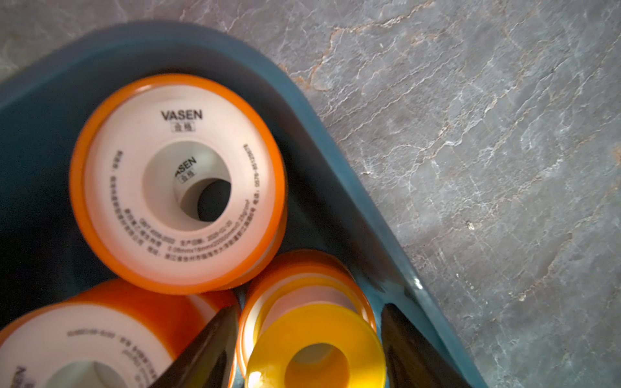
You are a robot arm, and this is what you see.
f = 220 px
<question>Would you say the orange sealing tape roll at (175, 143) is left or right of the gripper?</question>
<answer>left</answer>
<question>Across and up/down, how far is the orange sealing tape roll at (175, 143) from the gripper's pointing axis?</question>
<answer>left 4.8 cm; up 6.7 cm</answer>
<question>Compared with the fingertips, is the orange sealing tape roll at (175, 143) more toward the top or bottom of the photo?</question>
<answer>top</answer>
